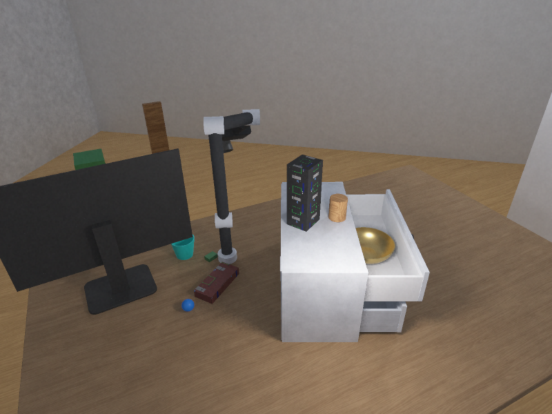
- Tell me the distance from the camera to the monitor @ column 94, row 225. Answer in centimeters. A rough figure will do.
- 117 centimetres.
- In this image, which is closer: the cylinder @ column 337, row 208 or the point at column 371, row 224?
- The cylinder @ column 337, row 208.
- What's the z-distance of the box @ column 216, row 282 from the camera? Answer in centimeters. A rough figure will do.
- 131 centimetres.
